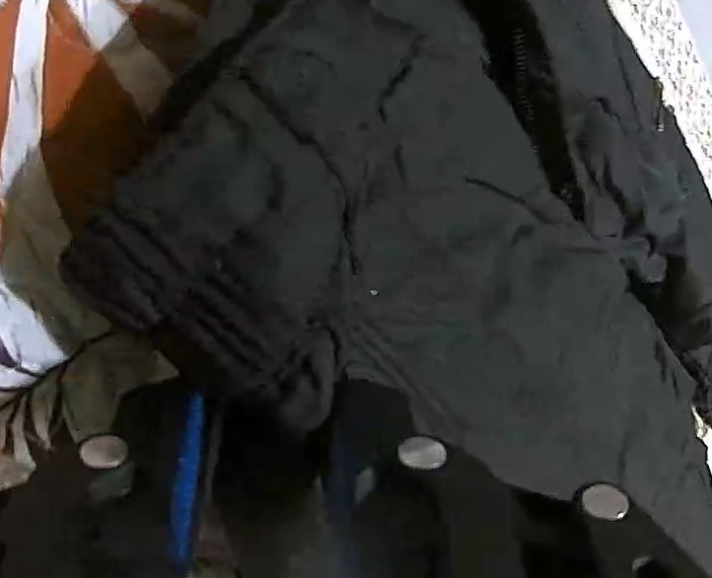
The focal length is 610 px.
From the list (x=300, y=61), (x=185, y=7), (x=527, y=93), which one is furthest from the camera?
(x=527, y=93)

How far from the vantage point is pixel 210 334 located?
9.6cm

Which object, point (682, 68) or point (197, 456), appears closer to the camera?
point (197, 456)

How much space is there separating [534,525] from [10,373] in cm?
9.3

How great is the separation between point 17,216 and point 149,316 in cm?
3.7

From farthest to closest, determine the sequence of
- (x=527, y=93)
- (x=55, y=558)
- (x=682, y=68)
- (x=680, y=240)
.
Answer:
(x=682, y=68), (x=680, y=240), (x=527, y=93), (x=55, y=558)

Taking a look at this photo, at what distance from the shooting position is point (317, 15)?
11.2 centimetres

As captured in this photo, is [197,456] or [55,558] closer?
[55,558]

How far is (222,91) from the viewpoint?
96mm

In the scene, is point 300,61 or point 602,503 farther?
point 300,61

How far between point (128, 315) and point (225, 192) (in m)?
0.025

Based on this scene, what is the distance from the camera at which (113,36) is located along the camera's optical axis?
4.54 inches

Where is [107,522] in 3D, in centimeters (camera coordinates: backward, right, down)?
(-6.7, -2.9, 3.0)

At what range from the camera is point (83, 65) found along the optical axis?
110 millimetres

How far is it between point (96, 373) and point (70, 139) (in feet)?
0.156

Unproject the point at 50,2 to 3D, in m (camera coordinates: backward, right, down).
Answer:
(-0.104, -0.062, -0.058)

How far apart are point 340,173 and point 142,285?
0.043 meters

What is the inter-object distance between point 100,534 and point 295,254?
0.056m

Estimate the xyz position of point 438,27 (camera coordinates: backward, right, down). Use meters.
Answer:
(-0.197, 0.031, -0.090)

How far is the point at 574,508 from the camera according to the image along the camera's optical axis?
7.4 centimetres

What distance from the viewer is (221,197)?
0.314 feet

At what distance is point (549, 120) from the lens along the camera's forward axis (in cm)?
23.1

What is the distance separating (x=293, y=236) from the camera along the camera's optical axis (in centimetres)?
10.3
